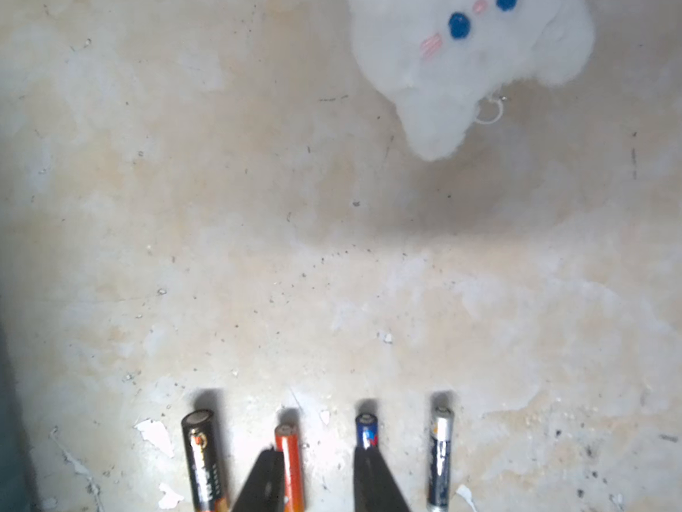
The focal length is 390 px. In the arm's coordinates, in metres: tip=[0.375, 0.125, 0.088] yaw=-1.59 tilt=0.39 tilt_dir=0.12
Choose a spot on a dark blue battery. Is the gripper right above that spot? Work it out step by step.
Dark blue battery: pixel (365, 422)
Going straight down, the gripper lands at: (321, 363)
Error right in the picture ≈ 0.018 m
Error up in the picture ≈ -0.021 m
Picture right, in the arm's axes = (cos(yaw), sin(yaw)) = (cos(-1.59), sin(-1.59)) = (-0.019, -1.000)
Picture up, in the arm's axes = (-sin(yaw), cos(yaw)) = (1.000, -0.019)
Move = error right × picture right + error up × picture up = 0.018 × (-0.019, -1.000) + (-0.021) × (1.000, -0.019) = (-0.021, -0.018) m
Target = tip + move = (0.375, 0.125) + (-0.021, -0.018) = (0.354, 0.107) m
Distance to move = √((-0.021)² + (-0.018)²) = 0.028 m
Lined up (within 0.02 m)? 0.028 ≥ 0.02, so no
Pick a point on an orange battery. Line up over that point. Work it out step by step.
Orange battery: pixel (284, 432)
Going straight down, the gripper lands at: (321, 363)
Error right in the picture ≈ -0.015 m
Error up in the picture ≈ -0.026 m
Picture right, in the arm's axes = (cos(yaw), sin(yaw)) = (cos(-1.59), sin(-1.59)) = (-0.019, -1.000)
Picture up, in the arm's axes = (-sin(yaw), cos(yaw)) = (1.000, -0.019)
Move = error right × picture right + error up × picture up = -0.015 × (-0.019, -1.000) + (-0.026) × (1.000, -0.019) = (-0.026, 0.015) m
Target = tip + move = (0.375, 0.125) + (-0.026, 0.015) = (0.349, 0.140) m
Distance to move = √((-0.026)² + 0.015²) = 0.030 m
Lined up before moving (within 0.02 m)? 0.030 ≥ 0.02, so no
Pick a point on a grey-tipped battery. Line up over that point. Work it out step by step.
Grey-tipped battery: pixel (441, 415)
Going straight down, the gripper lands at: (321, 363)
Error right in the picture ≈ 0.050 m
Error up in the picture ≈ -0.018 m
Picture right, in the arm's axes = (cos(yaw), sin(yaw)) = (cos(-1.59), sin(-1.59)) = (-0.019, -1.000)
Picture up, in the arm's axes = (-sin(yaw), cos(yaw)) = (1.000, -0.019)
Move = error right × picture right + error up × picture up = 0.050 × (-0.019, -1.000) + (-0.018) × (1.000, -0.019) = (-0.019, -0.050) m
Target = tip + move = (0.375, 0.125) + (-0.019, -0.050) = (0.356, 0.075) m
Distance to move = √((-0.019)² + (-0.050)²) = 0.053 m
Lined up before moving (within 0.02 m)? 0.053 ≥ 0.02, so no
